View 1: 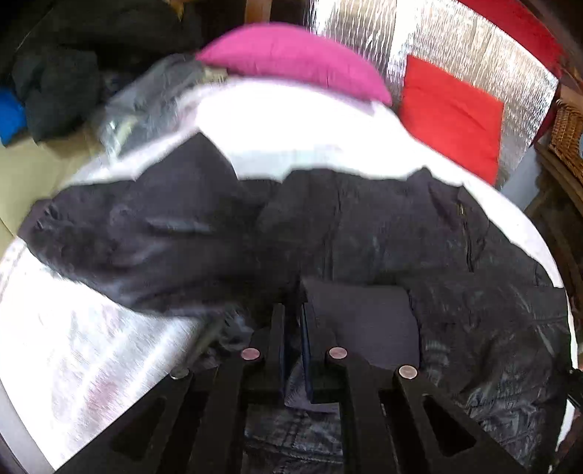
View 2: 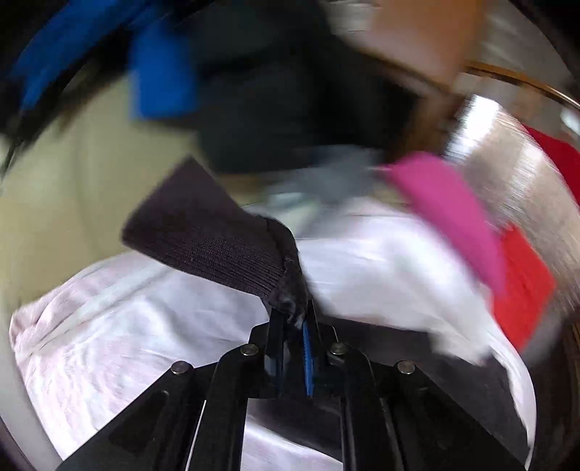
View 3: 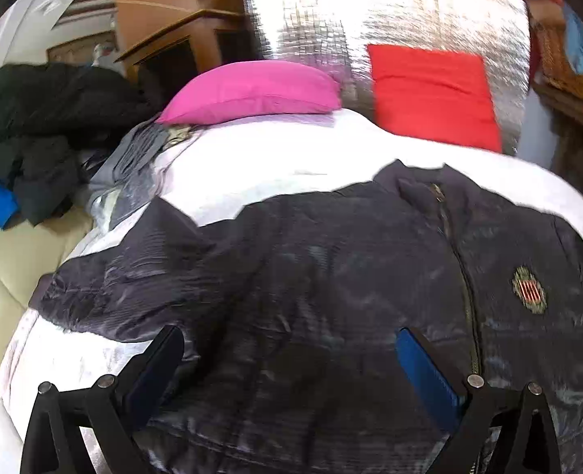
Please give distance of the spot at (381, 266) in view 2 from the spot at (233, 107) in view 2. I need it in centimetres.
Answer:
About 36.7 cm, straight-line.
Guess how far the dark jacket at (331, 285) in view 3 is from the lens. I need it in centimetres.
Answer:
Roughly 21.0 cm.
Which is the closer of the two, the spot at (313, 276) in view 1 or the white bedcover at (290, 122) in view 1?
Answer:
Looks like the spot at (313, 276) in view 1.
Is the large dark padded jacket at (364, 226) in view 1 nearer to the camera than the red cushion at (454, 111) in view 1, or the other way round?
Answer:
The nearer one is the large dark padded jacket.
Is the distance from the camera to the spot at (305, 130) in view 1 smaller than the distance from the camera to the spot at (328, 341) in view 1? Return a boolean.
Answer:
False
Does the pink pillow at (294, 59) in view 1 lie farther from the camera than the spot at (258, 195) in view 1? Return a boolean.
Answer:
True
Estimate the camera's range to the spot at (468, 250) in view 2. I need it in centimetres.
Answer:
Its depth is about 33.9 cm.
